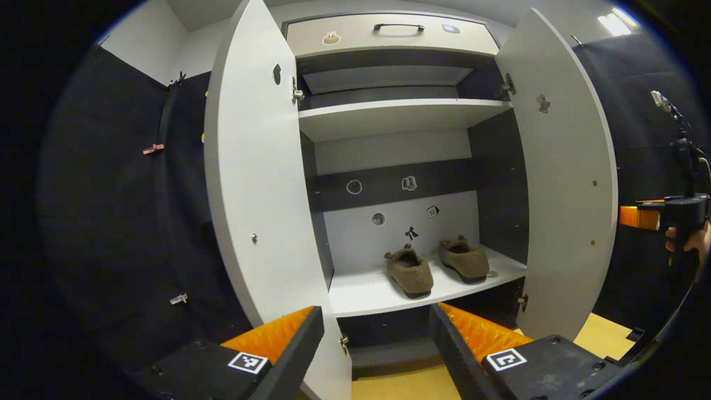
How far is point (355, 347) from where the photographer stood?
1.691 feet

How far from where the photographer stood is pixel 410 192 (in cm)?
71.8

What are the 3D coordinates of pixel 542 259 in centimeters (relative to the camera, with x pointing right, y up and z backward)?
(42.7, -15.6, -37.7)

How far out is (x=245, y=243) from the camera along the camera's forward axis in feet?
0.584

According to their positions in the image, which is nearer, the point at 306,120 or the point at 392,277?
the point at 306,120

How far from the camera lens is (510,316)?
0.480 m

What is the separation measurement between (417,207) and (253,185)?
59.6 cm

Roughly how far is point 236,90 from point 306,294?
1.016 ft

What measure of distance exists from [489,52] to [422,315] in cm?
91.3

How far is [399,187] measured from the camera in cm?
71.6

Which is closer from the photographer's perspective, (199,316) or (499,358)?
(499,358)

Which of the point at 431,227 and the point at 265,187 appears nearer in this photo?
the point at 265,187

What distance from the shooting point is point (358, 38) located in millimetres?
392

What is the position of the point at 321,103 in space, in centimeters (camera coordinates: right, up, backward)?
(-11.7, 36.2, -68.5)

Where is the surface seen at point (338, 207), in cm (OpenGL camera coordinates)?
(-5.5, -2.5, -71.2)

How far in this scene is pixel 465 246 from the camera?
552 millimetres

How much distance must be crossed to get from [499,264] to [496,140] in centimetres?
39.5

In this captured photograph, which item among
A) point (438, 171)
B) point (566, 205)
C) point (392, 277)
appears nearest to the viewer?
point (566, 205)

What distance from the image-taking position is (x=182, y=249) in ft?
2.485

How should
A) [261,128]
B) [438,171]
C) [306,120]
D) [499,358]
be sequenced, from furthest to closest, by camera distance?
1. [438,171]
2. [306,120]
3. [261,128]
4. [499,358]

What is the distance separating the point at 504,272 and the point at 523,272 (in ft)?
0.186

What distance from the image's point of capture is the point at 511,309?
19.11 inches

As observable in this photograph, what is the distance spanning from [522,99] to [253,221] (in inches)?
23.13
